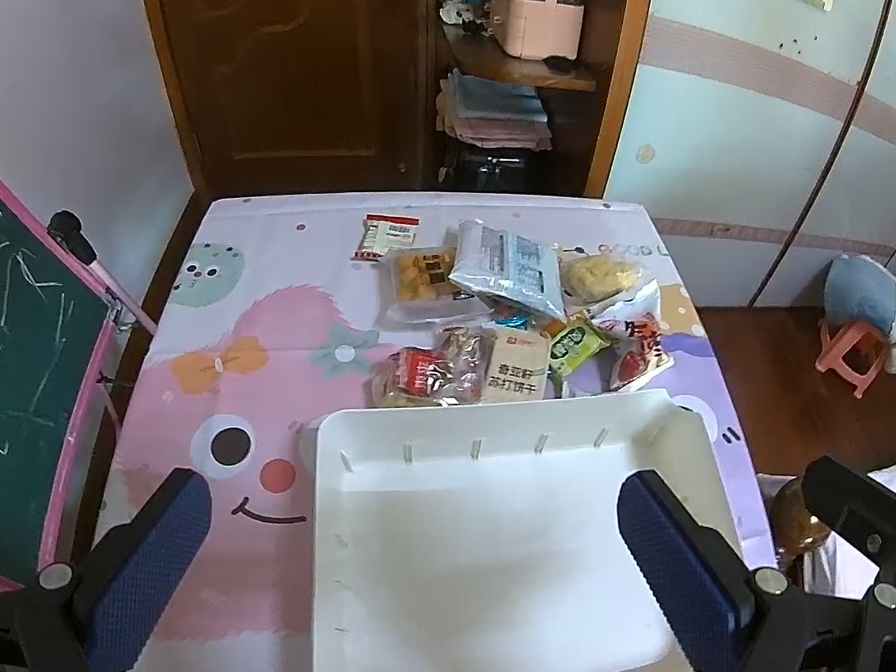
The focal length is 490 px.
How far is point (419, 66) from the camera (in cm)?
134.7
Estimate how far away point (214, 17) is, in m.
1.178
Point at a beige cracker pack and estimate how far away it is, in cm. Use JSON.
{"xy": [519, 370], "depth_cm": 45.1}
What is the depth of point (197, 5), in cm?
114.1
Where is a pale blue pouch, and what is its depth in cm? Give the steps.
Position in the image: (511, 267)
Edges: (456, 252), (561, 285)
Apparent span = sqrt((561 - 456)^2 + (285 - 252)^2) = 110 px
Actual span ≈ 12.1 cm
Distance = focal length * actual span / apparent span = 490 * 12.1 / 110 = 53.9 cm
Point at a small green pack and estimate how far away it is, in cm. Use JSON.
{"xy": [575, 347], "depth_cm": 46.5}
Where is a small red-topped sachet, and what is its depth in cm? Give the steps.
Position in the image: (385, 236)
Edges: (362, 237), (415, 239)
Apparent span = sqrt((415 - 362)^2 + (239 - 237)^2) = 53 px
Actual span ≈ 6.8 cm
Distance = focal length * actual span / apparent span = 490 * 6.8 / 53 = 62.9 cm
